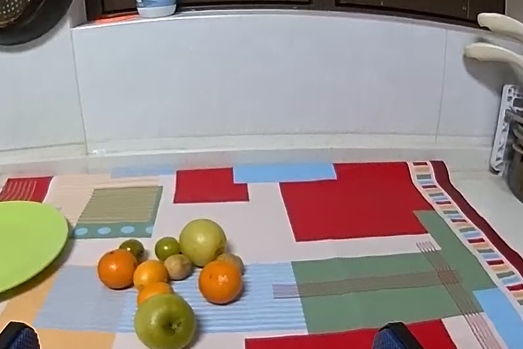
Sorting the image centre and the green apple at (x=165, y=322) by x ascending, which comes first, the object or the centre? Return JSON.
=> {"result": "the object"}
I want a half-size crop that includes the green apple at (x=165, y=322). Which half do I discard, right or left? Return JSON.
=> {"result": "right"}
